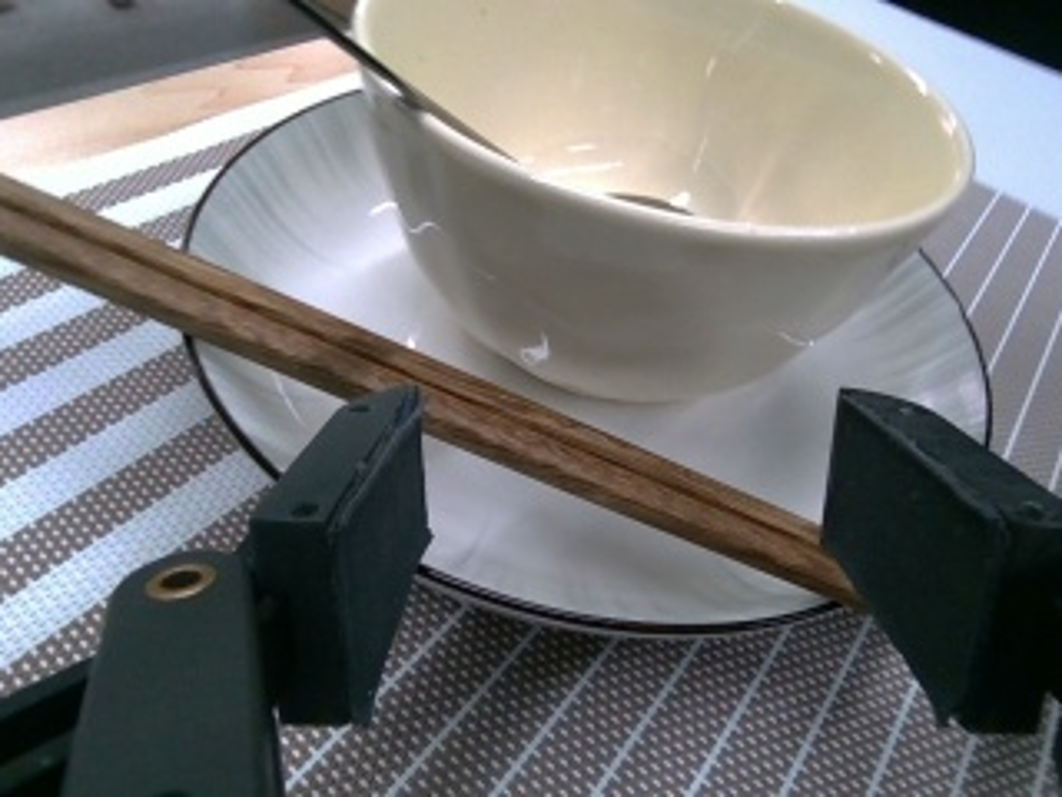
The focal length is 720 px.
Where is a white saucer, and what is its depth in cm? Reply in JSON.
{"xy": [535, 556], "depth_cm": 13.3}
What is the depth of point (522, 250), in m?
0.115
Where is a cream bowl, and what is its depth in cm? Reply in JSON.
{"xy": [711, 107], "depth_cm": 19.2}
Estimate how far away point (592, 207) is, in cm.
10.1
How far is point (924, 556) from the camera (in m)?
0.069
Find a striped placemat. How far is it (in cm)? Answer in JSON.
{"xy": [54, 463], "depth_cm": 14.1}
